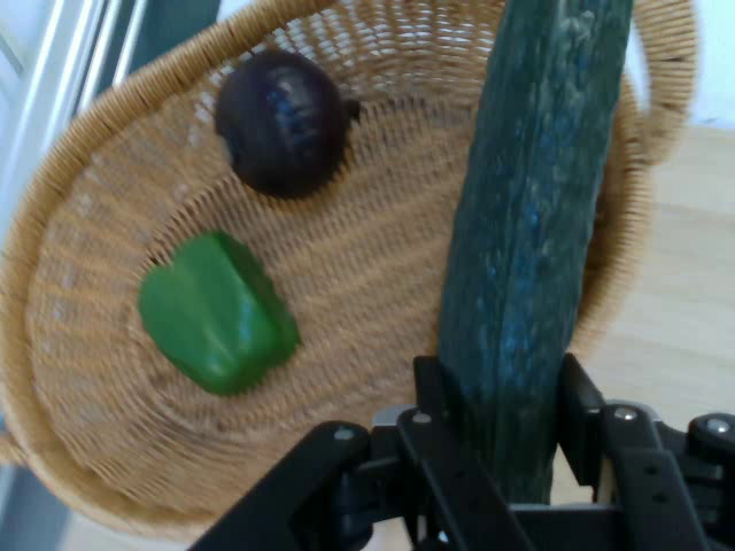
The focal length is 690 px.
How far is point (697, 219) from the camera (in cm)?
35.4
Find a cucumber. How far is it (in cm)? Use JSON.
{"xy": [528, 229], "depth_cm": 15.7}
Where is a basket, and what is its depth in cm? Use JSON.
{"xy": [92, 287], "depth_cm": 43.7}
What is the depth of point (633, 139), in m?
0.300
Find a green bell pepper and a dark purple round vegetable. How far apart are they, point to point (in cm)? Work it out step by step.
Green bell pepper: at (217, 310), depth ≈ 35.7 cm
Dark purple round vegetable: at (281, 119), depth ≈ 35.5 cm
Difference in the image plane ≈ 10.3 cm
Depth difference = 35.7 − 35.5 = 0.2 cm
Distance = √(difference in the image plane² + depth difference²) = √(10.3² + 0.2²) = 10.3 cm
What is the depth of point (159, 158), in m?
0.434
